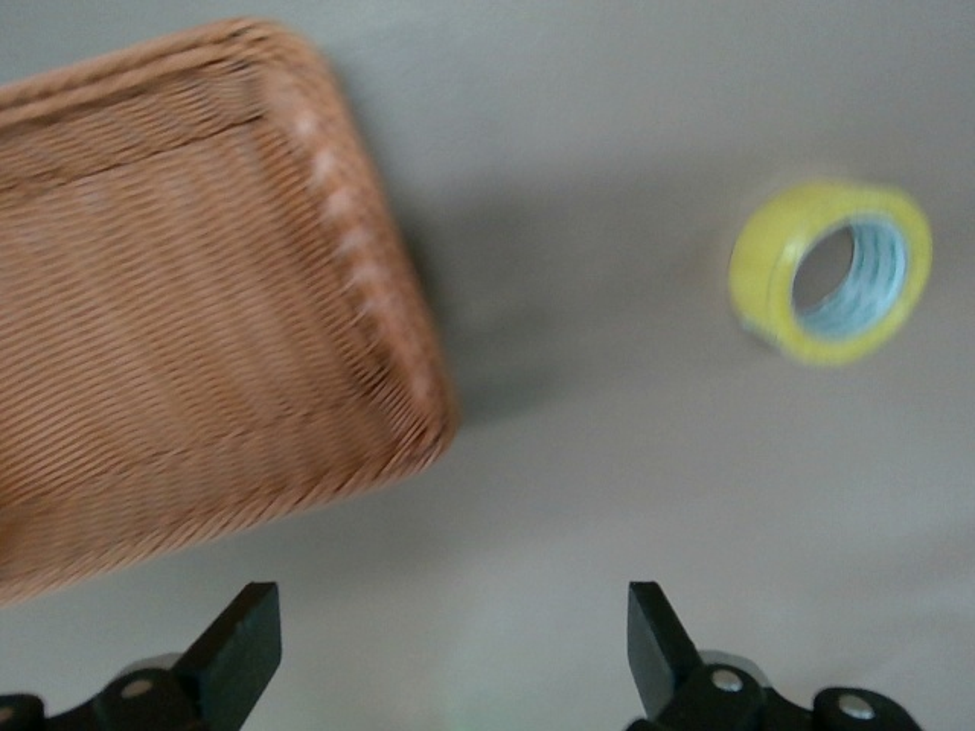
Which image half, right or left, should the arm drop a lid in so it is on the other side from the tape?
left
Which side of the tape do I nudge, right or left, so it ends up closer to the middle of the image?
right
